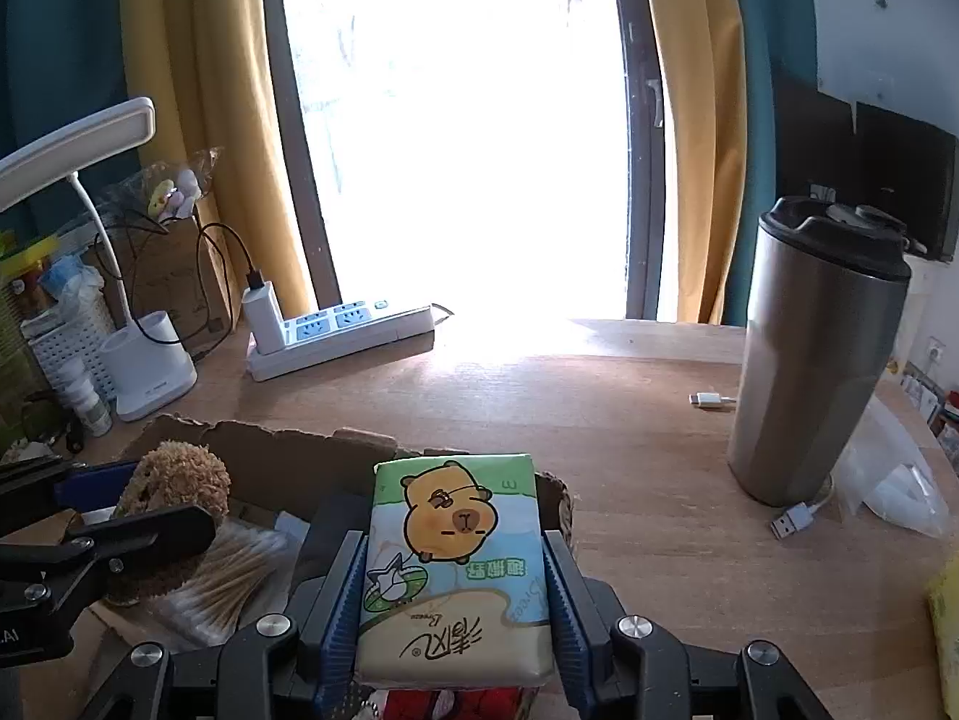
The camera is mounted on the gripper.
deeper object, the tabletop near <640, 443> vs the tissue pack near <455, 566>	The tabletop
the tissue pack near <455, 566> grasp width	4 centimeters
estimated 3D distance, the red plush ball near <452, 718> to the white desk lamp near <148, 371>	47 centimeters
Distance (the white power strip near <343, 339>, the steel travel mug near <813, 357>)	37 centimeters
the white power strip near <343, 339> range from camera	41 centimeters
